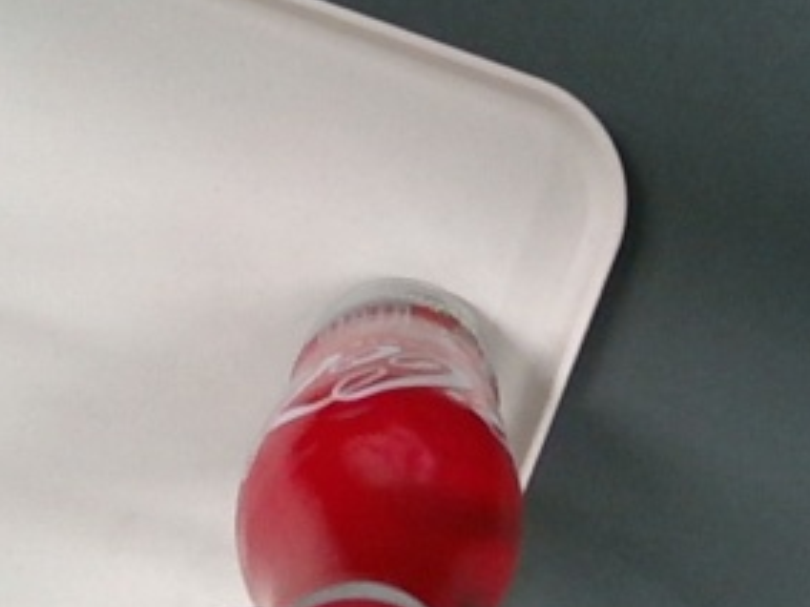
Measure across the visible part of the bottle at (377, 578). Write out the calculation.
Physical span ≈ 4.2 cm
Edges: (244, 578), (510, 578)
Apparent span = 510 − 244 = 266 px
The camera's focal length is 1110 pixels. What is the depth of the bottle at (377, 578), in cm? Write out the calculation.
Distance = focal length × physical span / apparent span = 1110 × 4.2 / 266 = 17.5 cm
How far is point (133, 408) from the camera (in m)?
0.316
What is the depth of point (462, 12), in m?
0.306
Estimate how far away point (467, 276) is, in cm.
30.8
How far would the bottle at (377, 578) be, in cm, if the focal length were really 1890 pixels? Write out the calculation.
Distance = focal length × physical span / apparent span = 1890 × 4.2 / 266 = 29.8 cm
